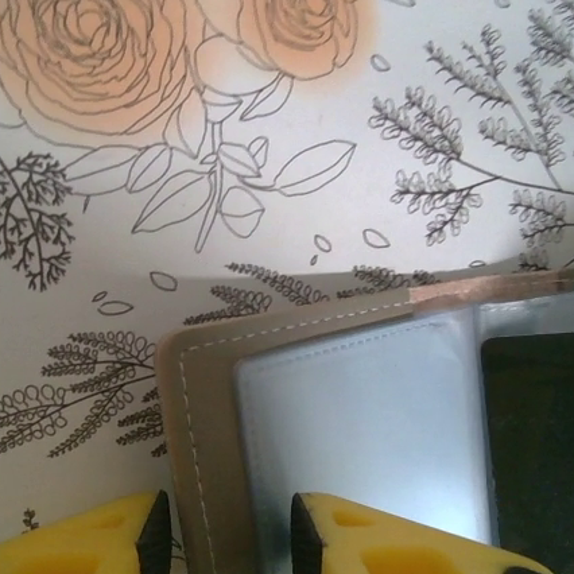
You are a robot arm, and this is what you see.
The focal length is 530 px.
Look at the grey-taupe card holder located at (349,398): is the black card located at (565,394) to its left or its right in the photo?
right

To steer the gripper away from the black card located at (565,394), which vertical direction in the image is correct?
down

